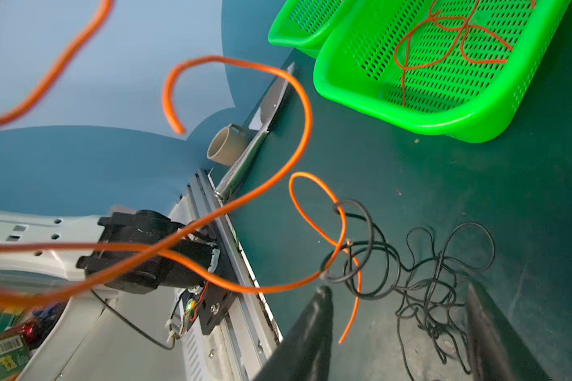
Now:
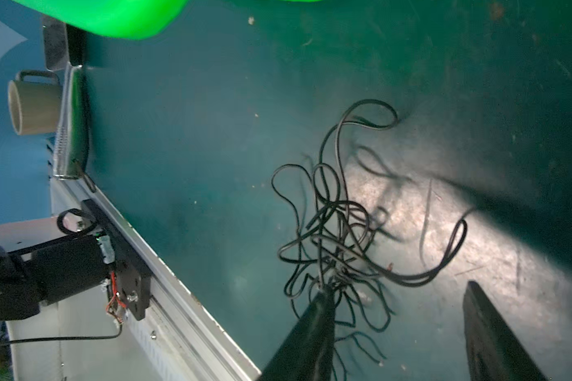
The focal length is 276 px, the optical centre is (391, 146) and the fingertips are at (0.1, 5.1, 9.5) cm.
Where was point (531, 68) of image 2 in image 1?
out of view
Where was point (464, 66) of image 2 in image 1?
[555, 199]
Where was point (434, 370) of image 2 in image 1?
out of view
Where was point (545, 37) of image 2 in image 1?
out of view
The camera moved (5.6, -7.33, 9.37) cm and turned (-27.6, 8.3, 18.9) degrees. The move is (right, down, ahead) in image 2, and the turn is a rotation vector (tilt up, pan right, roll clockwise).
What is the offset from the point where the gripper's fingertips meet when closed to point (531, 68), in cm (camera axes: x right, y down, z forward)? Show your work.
Same point in image 1: out of view, so can't triangulate
Depth by eye ≈ 11.5 cm
Right of the camera ≈ 5.8 cm
Down from the camera ≈ -3.0 cm
Offset = (right, down, depth) - fingertips = (5.8, -3.0, 11.5) - (0.1, 5.1, 9.5) = (5.7, -8.1, 2.0) cm
Would the fingertips close on that exact spot? no
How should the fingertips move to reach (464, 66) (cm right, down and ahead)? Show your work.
Same point in image 1: (555, 199)
Lens distortion: small, but non-square pixels can throw off triangulation
Depth by eye ≈ 12.8 cm
Right of the camera ≈ 3.4 cm
Down from the camera ≈ -3.5 cm
Offset = (right, down, depth) - fingertips = (3.4, -3.5, 12.8) - (0.1, 5.1, 9.5) = (3.3, -8.6, 3.3) cm
Would the fingertips close on that exact spot? no
